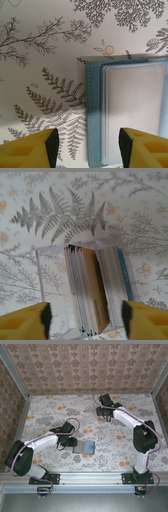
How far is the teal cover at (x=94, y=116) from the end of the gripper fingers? That's about 2.6 centimetres.
